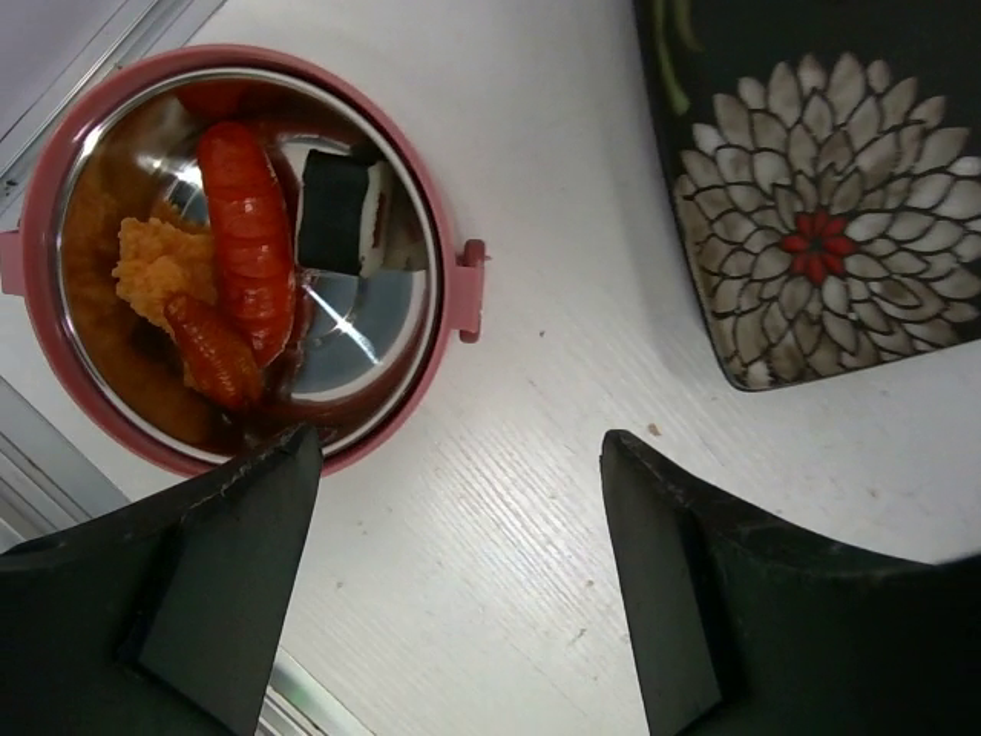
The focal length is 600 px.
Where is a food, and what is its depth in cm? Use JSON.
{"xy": [247, 207], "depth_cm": 22.0}
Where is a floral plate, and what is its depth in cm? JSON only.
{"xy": [819, 144], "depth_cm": 23.5}
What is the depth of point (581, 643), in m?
0.29
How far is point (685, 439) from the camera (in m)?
0.27
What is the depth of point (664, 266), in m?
0.26
